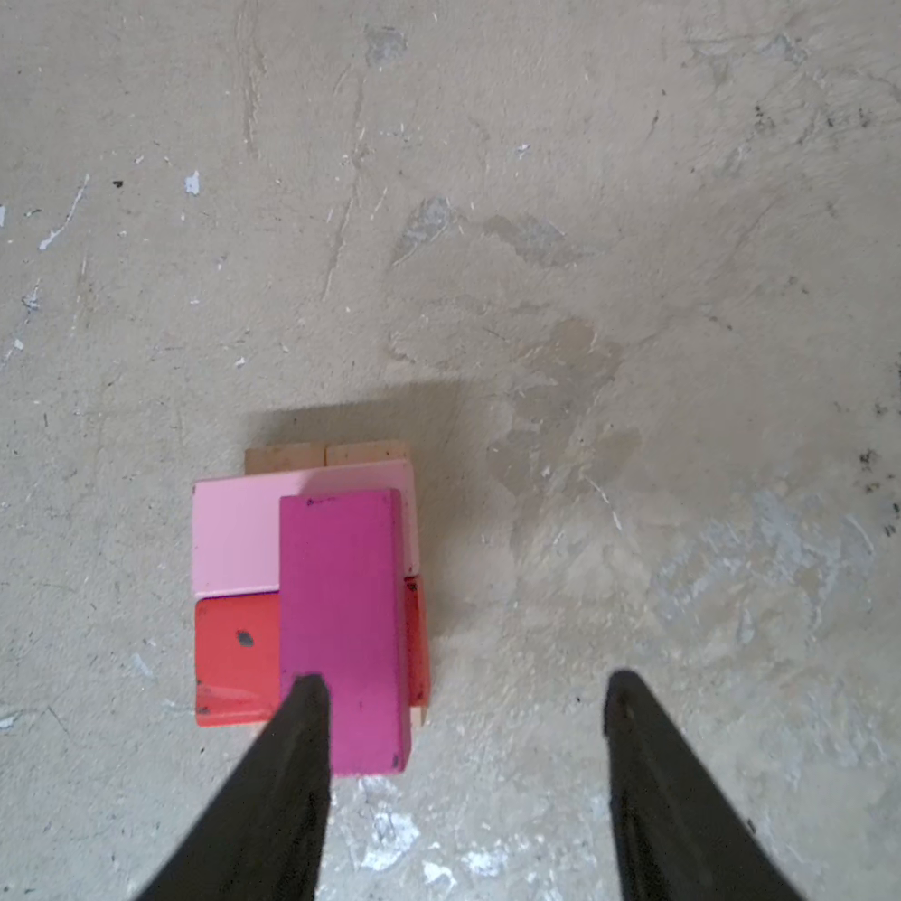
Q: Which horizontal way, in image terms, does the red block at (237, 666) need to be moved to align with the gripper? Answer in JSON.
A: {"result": "right"}
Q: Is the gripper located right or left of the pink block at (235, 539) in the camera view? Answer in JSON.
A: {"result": "right"}
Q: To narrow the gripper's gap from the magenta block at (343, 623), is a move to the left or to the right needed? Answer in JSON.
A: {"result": "left"}
